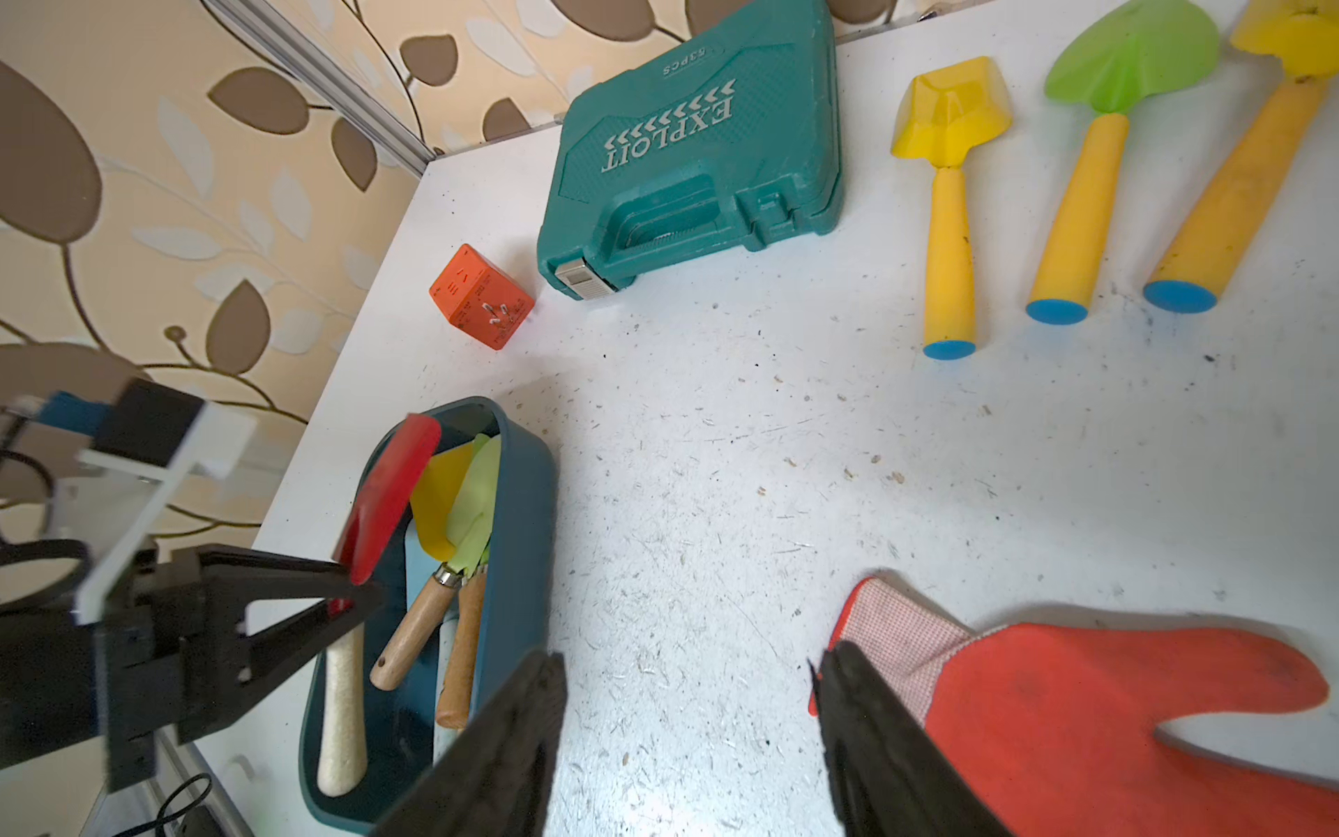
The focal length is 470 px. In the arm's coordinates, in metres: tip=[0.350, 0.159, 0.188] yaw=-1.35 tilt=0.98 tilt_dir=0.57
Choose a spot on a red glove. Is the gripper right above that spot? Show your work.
Red glove: pixel (1043, 704)
Spot straight below the gripper: (841, 656)
Offset right in the picture ≈ 0.078 m
Offset up in the picture ≈ -0.016 m
Picture right, in the arm's axes = (cos(yaw), sin(yaw)) = (cos(-1.35), sin(-1.35)) = (0.219, -0.976)
Picture up, in the arm's axes = (-sin(yaw), cos(yaw)) = (0.976, 0.219)
Move = offset right * picture right + offset up * picture up = 0.078 * (0.219, -0.976) + (-0.016) * (0.976, 0.219) = (0.001, -0.080) m
New position = tip + move = (0.350, 0.159) + (0.001, -0.080) = (0.351, 0.079) m
Distance to move = sqrt(0.001^2 + (-0.080)^2) = 0.080 m
Lined up (within 0.02 m)? 0.080 >= 0.02, so no
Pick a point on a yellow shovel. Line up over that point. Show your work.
Yellow shovel: pixel (955, 114)
Spot straight below the gripper: (841, 656)
Offset right in the picture ≈ 0.107 m
Offset up in the picture ≈ 0.272 m
Picture right, in the arm's axes = (cos(yaw), sin(yaw)) = (cos(-1.35), sin(-1.35)) = (0.219, -0.976)
Picture up, in the arm's axes = (-sin(yaw), cos(yaw)) = (0.976, 0.219)
Move = offset right * picture right + offset up * picture up = 0.107 * (0.219, -0.976) + 0.272 * (0.976, 0.219) = (0.289, -0.045) m
New position = tip + move = (0.350, 0.159) + (0.289, -0.045) = (0.639, 0.114) m
Distance to move = sqrt(0.289^2 + (-0.045)^2) = 0.292 m
Lined up before the move (within 0.02 m)? 0.292 >= 0.02, so no
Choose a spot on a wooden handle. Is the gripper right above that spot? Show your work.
Wooden handle: pixel (341, 765)
Spot straight below the gripper: (841, 656)
Offset right in the picture ≈ -0.281 m
Offset up in the picture ≈ -0.059 m
Picture right, in the arm's axes = (cos(yaw), sin(yaw)) = (cos(-1.35), sin(-1.35)) = (0.219, -0.976)
Picture up, in the arm's axes = (-sin(yaw), cos(yaw)) = (0.976, 0.219)
Move = offset right * picture right + offset up * picture up = -0.281 * (0.219, -0.976) + (-0.059) * (0.976, 0.219) = (-0.119, 0.261) m
New position = tip + move = (0.350, 0.159) + (-0.119, 0.261) = (0.231, 0.420) m
Distance to move = sqrt((-0.119)^2 + 0.261^2) = 0.287 m
Lined up (within 0.02 m)? 0.287 >= 0.02, so no
